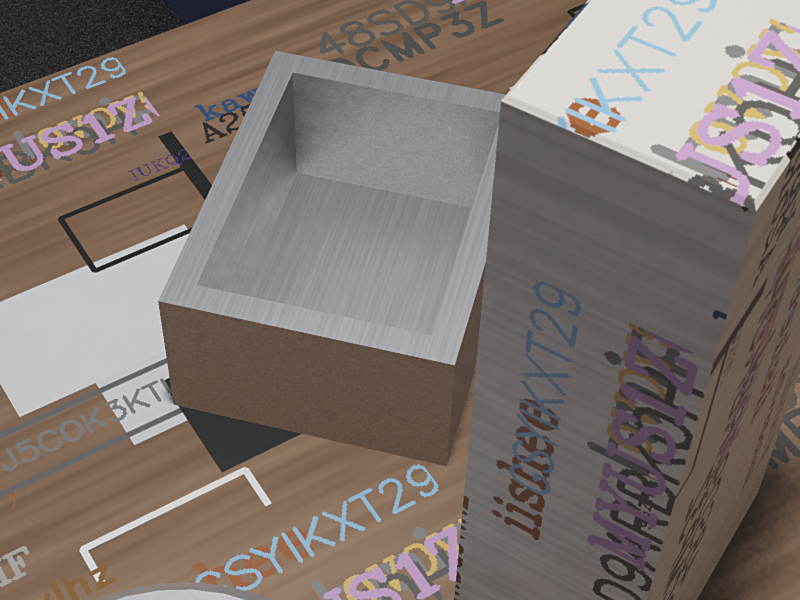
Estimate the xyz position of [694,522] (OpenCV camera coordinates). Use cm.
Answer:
(5.5, 4.1, 29.5)

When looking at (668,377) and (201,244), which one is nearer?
(668,377)

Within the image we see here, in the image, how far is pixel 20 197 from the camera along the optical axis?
0.444m

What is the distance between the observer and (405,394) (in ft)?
1.217

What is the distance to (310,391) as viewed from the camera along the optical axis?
14.95 inches

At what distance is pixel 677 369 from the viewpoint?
9.26 inches

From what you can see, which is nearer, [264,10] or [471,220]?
[471,220]

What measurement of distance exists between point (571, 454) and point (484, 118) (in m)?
0.166

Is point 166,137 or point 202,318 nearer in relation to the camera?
point 202,318

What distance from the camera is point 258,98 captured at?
0.413m

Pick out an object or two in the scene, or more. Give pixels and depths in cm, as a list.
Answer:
- tray (346,240): 43.2 cm

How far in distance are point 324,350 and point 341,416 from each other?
2.5 centimetres

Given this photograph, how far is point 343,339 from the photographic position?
0.362m

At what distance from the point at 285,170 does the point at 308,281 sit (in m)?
0.034

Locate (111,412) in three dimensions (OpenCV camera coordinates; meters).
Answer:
(-0.072, 0.028, 0.397)

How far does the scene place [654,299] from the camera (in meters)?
0.228

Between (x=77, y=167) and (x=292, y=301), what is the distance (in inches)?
3.22

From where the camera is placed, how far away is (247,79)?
1.566 feet
